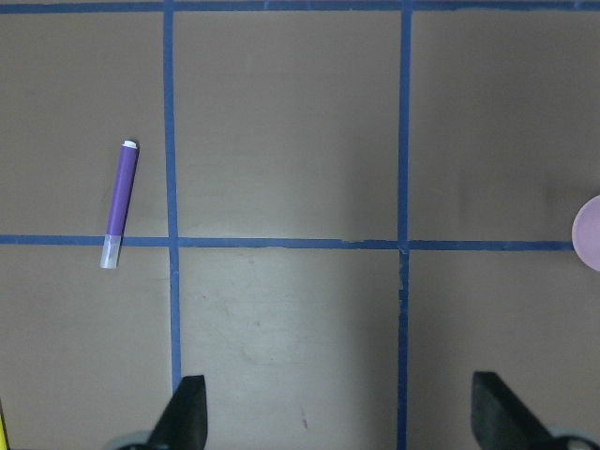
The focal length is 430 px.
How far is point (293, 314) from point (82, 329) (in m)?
0.204

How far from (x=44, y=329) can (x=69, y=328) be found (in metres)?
0.027

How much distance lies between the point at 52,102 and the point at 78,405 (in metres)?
0.291

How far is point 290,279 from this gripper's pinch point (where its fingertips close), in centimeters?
23.8

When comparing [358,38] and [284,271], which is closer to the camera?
[358,38]

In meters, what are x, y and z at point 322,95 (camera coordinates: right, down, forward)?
(0.017, -0.112, 0.371)

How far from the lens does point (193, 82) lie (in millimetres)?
376

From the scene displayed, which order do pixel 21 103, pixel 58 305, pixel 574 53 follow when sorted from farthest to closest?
pixel 58 305, pixel 21 103, pixel 574 53

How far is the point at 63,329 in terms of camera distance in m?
0.418

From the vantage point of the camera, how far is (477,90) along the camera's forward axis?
36.5cm

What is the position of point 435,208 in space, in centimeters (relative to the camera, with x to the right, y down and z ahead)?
(11.6, -1.6, 38.0)

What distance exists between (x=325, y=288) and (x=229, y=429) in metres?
0.170

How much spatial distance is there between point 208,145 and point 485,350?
31.0 centimetres

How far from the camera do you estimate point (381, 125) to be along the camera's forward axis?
1.220 ft

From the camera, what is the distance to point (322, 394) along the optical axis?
41.0 centimetres

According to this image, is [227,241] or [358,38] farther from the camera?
[227,241]

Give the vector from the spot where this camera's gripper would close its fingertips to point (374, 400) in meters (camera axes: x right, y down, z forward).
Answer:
(0.055, 0.106, 0.248)

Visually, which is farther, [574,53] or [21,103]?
[21,103]

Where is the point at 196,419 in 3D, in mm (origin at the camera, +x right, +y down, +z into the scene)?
(-32, 59, 132)

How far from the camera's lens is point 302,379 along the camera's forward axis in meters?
0.409

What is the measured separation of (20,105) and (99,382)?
269mm

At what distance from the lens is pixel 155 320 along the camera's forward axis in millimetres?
409

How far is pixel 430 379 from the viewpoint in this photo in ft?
1.323

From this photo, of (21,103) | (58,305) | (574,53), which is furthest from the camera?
(58,305)

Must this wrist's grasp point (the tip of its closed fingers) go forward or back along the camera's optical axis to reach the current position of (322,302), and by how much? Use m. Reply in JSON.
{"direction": "forward", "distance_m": 0.237}

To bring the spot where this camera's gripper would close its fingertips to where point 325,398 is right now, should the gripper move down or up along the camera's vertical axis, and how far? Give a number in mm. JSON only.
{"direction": "down", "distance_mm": 105}

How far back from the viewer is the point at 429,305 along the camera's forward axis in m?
0.393
